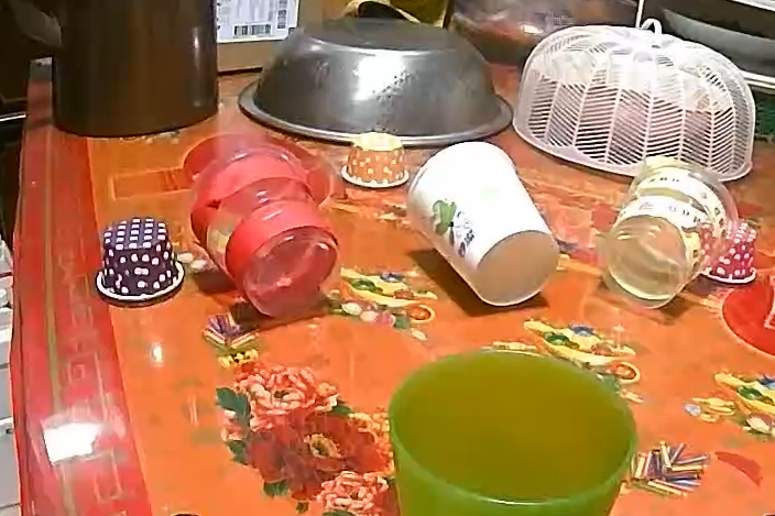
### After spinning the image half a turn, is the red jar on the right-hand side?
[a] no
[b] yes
b

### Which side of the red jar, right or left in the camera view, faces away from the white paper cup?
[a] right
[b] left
b

